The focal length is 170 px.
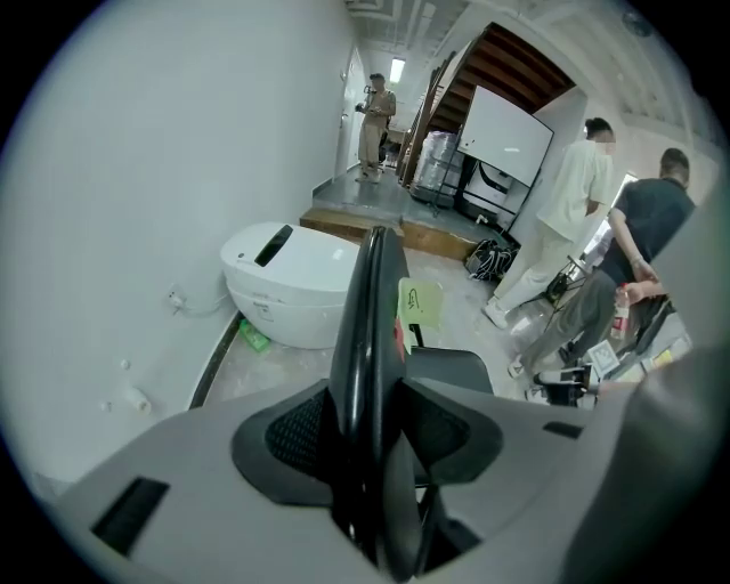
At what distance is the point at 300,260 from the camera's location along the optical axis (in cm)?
59.7

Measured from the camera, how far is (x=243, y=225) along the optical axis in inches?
29.15

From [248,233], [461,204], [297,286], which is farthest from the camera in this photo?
[461,204]

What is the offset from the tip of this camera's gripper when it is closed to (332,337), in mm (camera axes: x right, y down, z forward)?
(-176, 153, 675)

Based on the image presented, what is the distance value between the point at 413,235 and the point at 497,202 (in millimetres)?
1707

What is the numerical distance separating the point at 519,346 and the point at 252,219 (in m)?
2.10

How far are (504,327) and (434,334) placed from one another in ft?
2.39

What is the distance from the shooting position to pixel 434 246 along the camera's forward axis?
1798 millimetres

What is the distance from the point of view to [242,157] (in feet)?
1.87

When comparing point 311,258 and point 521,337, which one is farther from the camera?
point 521,337

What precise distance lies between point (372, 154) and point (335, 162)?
0.59 meters

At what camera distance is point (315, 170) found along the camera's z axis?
1.53m

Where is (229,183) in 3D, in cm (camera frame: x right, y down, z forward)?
(-60.5, -48.2, 55.6)

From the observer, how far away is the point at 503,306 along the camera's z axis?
1.23 meters

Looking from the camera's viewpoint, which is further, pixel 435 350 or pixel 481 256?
pixel 481 256

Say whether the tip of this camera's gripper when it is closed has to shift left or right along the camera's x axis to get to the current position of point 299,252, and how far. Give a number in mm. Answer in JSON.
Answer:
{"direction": "left", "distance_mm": 271}

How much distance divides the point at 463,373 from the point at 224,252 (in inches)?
36.49

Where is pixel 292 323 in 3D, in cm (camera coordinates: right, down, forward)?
(-29.9, 12.0, 64.5)

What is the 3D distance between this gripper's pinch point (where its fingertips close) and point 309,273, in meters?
0.52

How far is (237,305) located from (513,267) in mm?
1853

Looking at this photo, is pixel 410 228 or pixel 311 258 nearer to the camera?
pixel 311 258

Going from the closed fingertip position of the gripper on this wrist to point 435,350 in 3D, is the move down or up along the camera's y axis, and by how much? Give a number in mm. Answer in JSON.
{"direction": "down", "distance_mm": 140}

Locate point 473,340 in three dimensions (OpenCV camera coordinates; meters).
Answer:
(0.762, 0.342, 1.111)

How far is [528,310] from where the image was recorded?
4.847ft

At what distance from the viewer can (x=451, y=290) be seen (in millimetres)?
1464

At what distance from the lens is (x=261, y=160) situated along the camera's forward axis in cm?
70.9

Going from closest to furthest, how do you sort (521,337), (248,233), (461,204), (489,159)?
(248,233) → (521,337) → (489,159) → (461,204)
